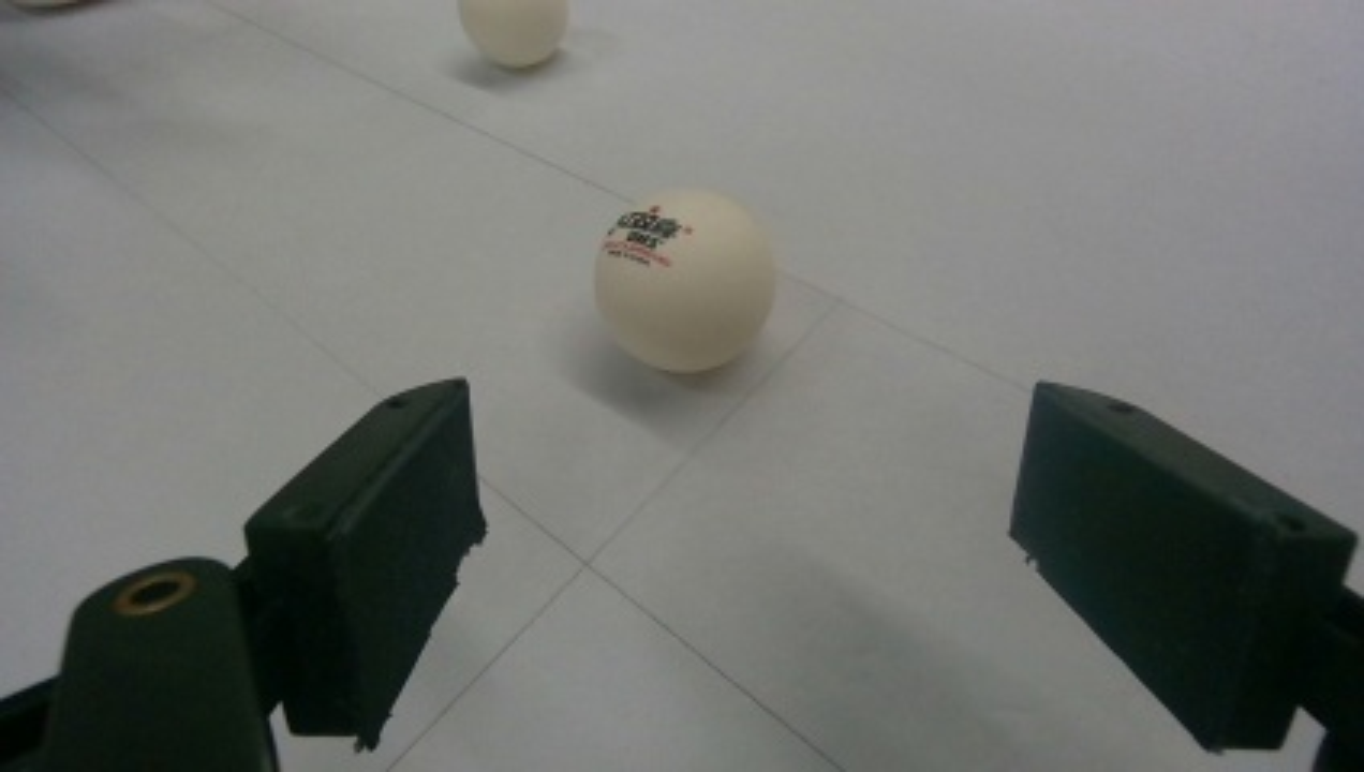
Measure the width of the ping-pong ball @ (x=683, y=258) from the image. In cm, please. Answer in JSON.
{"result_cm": 3.7}
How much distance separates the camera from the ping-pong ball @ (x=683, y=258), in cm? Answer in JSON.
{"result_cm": 13.6}
